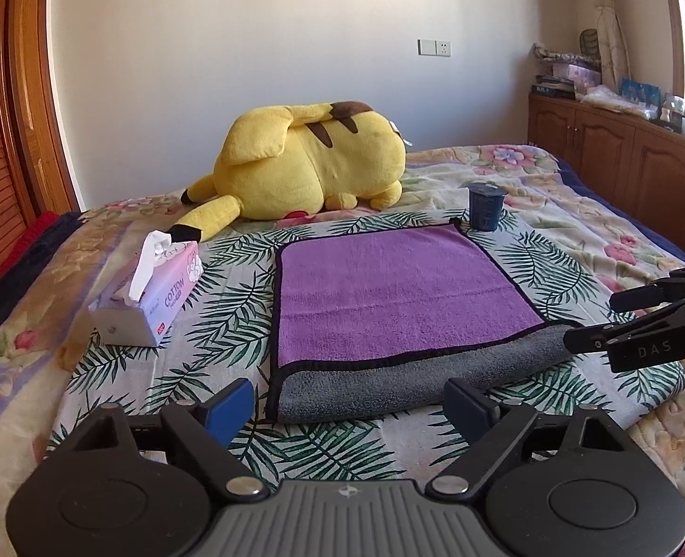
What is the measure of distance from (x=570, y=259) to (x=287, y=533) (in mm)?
528

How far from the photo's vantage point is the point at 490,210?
50.2 centimetres

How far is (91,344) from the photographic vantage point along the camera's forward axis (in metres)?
0.34

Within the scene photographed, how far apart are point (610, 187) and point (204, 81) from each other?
1858 millimetres

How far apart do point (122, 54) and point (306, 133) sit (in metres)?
1.35

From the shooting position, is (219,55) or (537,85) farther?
(537,85)

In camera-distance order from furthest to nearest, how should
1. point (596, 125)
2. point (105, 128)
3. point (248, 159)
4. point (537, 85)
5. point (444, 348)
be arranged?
point (537, 85), point (105, 128), point (596, 125), point (248, 159), point (444, 348)

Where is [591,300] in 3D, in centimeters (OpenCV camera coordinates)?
(31.1, 2.2, 35.5)

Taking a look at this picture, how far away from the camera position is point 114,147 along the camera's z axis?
4.526ft

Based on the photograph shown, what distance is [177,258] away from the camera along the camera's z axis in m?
0.39

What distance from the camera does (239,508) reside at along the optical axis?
0.05 metres

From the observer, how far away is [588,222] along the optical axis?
0.60m

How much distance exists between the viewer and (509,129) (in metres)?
1.64

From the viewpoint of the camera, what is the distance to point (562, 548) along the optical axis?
34 mm

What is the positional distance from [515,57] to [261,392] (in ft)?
6.50

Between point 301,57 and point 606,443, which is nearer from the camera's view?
point 606,443

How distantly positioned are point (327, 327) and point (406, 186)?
0.52 m

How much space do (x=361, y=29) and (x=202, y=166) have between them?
0.99m

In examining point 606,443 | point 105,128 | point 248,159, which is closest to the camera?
point 606,443

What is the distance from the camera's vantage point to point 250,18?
3.958 ft

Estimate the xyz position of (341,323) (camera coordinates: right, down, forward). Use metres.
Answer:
(-0.001, 0.044, 0.347)

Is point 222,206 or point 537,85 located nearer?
point 222,206

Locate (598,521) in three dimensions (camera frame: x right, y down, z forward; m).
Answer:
(0.045, 0.041, 0.037)
